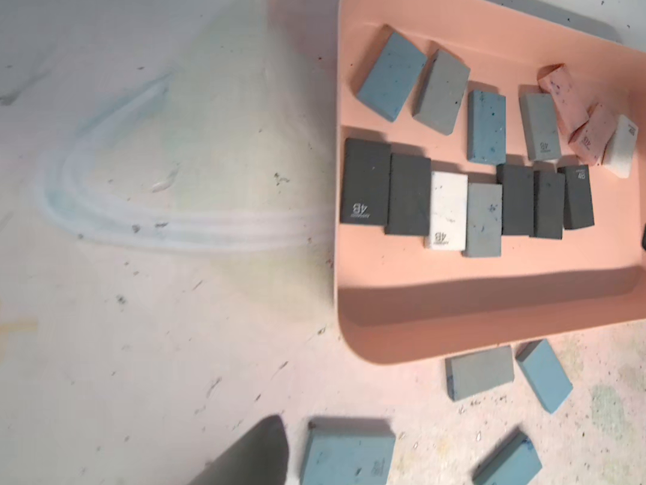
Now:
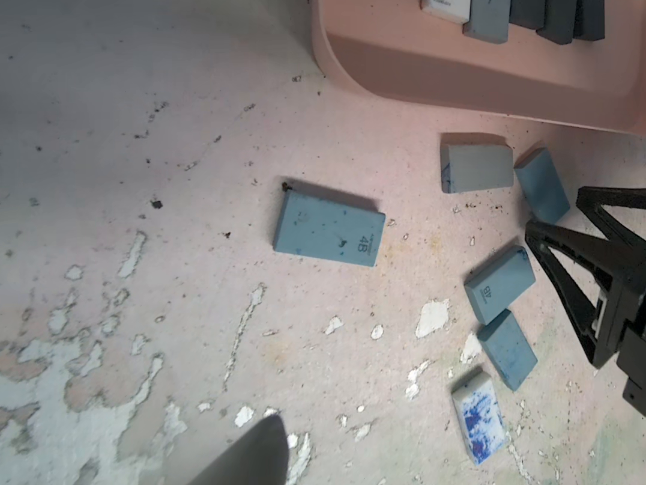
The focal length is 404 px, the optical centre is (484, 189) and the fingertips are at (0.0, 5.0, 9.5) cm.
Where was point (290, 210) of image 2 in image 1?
[314, 451]
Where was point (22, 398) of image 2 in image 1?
out of view
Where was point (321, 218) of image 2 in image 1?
[340, 453]
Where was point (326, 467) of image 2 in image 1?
out of view
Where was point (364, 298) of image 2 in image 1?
out of view
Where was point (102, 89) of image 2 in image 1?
[174, 380]
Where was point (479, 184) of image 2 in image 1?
[482, 387]
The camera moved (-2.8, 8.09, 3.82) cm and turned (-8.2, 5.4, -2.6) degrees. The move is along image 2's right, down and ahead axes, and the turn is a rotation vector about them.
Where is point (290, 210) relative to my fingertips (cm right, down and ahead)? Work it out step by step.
Same point in image 1: (314, 451)
Lens distortion: small, but non-square pixels can throw off triangulation
Estimated depth ≈ 16.9 cm
Right of the camera = (x - centre x) × depth / focal length = (290 - 484) × 16.9 / 404 = -8.1 cm
Down from the camera = (y - centre y) × depth / focal length = (210 - 189) × 16.9 / 404 = 0.9 cm
Offset = (right, down, depth) - fingertips = (-8.1, 0.9, 16.9) - (0.0, 5.0, 9.5) = (-8.1, -4.1, 7.4) cm
Between the fingers? no
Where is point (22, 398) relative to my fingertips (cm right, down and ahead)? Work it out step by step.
Same point in image 1: out of view, so can't triangulate
Estimated depth ≈ 13.3 cm
Right of the camera ≈ -15.4 cm
Down from the camera ≈ 6.4 cm
Offset = (right, down, depth) - fingertips = (-15.4, 6.4, 13.3) - (0.0, 5.0, 9.5) = (-15.4, 1.4, 3.8) cm
Between the fingers? no
